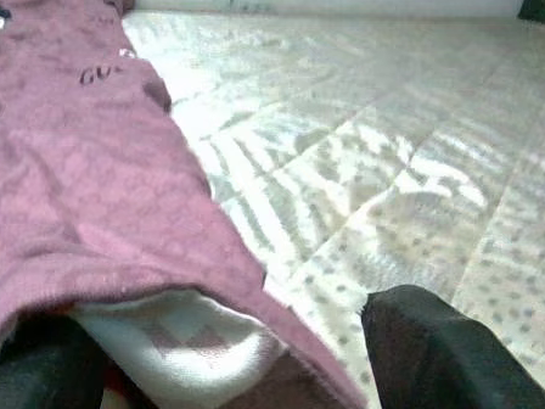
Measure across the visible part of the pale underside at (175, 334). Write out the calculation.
Actual size ~ 1.9 cm
Edge pixels: (130, 379), (212, 299)
Apparent size = sqrt((212 - 130)**2 + (379 - 299)**2) = 115 px
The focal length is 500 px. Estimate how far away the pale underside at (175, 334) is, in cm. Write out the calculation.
Depth = focal length * actual size / apparent size = 500 * 1.9 / 115 = 8.3 cm
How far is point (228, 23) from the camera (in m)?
1.106
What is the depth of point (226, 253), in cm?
29.8
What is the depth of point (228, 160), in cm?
49.7
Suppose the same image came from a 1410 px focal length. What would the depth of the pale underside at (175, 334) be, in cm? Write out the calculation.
Depth = focal length * actual size / apparent size = 1410 * 1.9 / 115 = 23.3 cm
